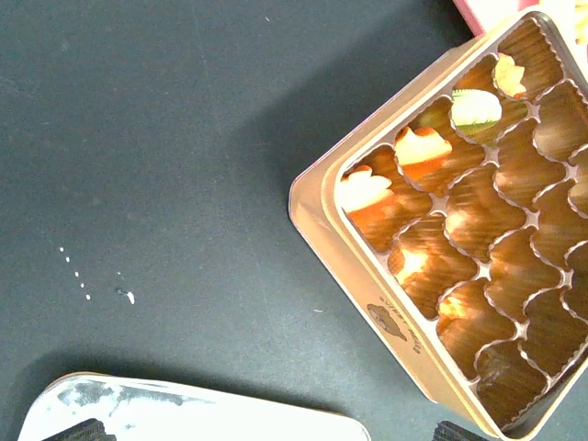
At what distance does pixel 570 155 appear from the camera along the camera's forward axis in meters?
0.252

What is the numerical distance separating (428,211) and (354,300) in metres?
0.073

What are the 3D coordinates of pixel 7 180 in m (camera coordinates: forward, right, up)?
(0.180, -0.135, 0.019)

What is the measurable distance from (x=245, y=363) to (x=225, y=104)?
0.144m

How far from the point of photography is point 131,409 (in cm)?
19.2

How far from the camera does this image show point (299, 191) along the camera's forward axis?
21.7 cm

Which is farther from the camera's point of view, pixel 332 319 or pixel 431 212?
pixel 332 319

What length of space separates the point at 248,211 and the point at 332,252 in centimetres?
5.1

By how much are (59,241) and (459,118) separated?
21.9 cm

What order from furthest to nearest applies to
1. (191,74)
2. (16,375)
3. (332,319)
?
1. (332,319)
2. (191,74)
3. (16,375)

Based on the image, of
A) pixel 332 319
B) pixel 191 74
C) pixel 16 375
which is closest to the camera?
pixel 16 375

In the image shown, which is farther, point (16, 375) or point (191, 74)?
point (191, 74)

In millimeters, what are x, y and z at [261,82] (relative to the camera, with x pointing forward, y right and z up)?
(228, -19, 79)

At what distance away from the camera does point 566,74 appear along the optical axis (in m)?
0.243

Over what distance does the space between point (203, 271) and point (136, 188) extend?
56 mm

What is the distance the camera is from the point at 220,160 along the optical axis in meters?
0.218

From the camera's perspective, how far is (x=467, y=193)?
239 millimetres

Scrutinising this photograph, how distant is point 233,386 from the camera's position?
217 mm

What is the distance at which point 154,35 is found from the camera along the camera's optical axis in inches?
8.14

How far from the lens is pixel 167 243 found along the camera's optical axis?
20.6cm

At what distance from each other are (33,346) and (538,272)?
0.899 feet

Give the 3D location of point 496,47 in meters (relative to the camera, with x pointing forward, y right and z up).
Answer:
(0.221, 0.109, 0.093)

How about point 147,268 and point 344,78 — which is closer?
point 147,268
